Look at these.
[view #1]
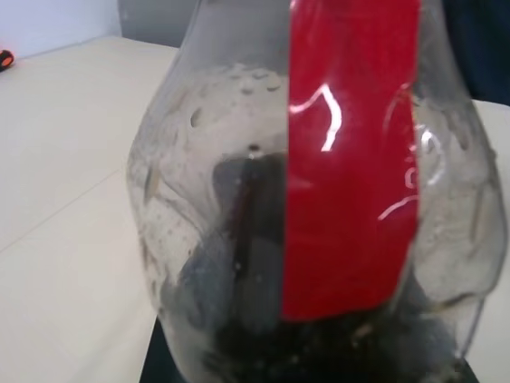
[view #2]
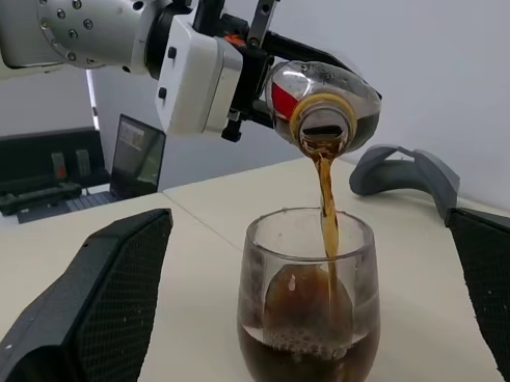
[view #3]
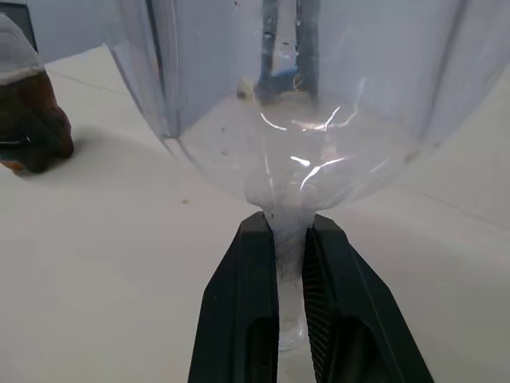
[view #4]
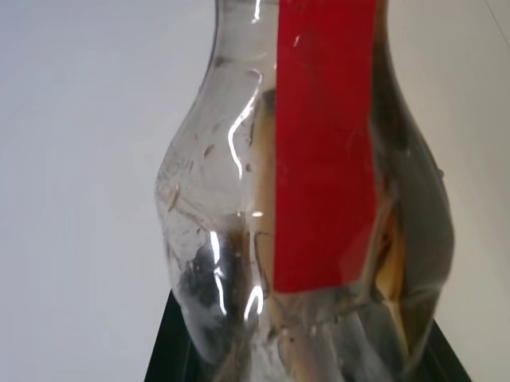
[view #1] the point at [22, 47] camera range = 61.7 centimeters
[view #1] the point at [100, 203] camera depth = 30.2 centimeters
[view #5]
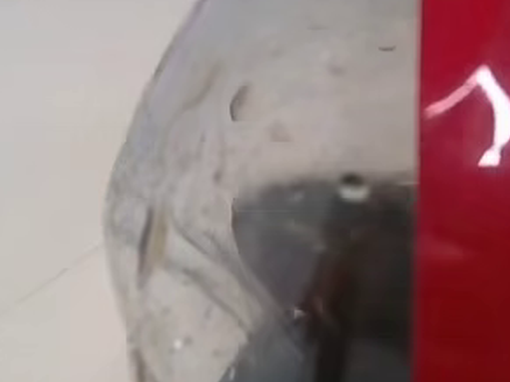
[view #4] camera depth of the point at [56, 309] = 28.3 centimeters
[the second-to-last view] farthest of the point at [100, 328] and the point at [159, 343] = the point at [100, 328]
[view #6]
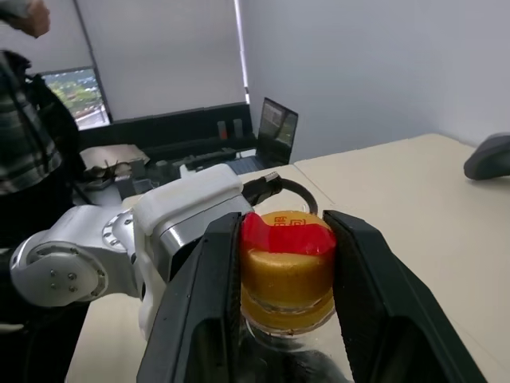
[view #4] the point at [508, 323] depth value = 25.2 centimeters
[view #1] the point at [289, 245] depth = 9.8 centimeters
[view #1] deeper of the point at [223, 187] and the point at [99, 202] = the point at [99, 202]
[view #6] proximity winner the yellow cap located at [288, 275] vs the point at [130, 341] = the yellow cap located at [288, 275]
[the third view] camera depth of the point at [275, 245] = 8.2 centimeters
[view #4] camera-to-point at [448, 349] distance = 6.9 centimeters
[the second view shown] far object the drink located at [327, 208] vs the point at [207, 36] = the drink located at [327, 208]
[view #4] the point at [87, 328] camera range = 28.2 centimeters
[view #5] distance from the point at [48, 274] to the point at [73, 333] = 3.7 centimeters
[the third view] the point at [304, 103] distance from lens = 8.2 centimeters
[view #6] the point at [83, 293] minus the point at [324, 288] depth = 13.1 centimeters
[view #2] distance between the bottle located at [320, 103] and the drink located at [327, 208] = 5.6 centimeters
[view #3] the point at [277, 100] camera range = 8.3 centimeters
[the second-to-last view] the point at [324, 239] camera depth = 15.3 centimeters
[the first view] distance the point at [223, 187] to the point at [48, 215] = 21.1 centimeters
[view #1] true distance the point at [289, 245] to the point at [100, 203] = 24.7 centimeters
